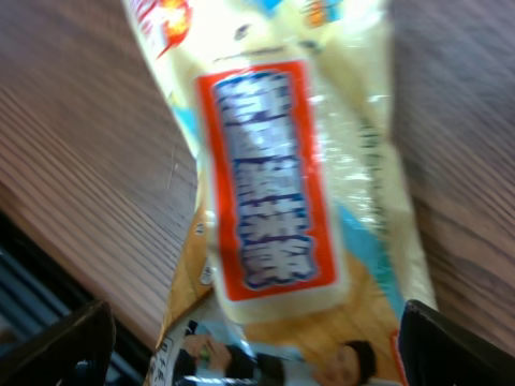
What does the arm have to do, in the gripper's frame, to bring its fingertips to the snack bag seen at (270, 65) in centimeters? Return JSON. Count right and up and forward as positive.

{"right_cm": 0.6, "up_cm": 6.0, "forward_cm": 6.4}

